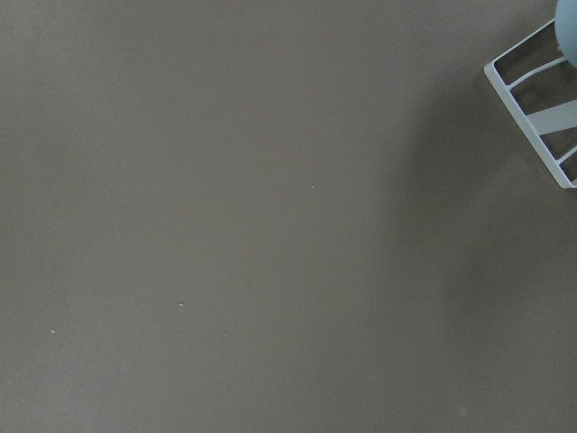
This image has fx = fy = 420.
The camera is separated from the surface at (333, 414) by 364 mm.
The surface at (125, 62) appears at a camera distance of 350 mm.
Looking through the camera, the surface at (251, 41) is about 355 mm away.
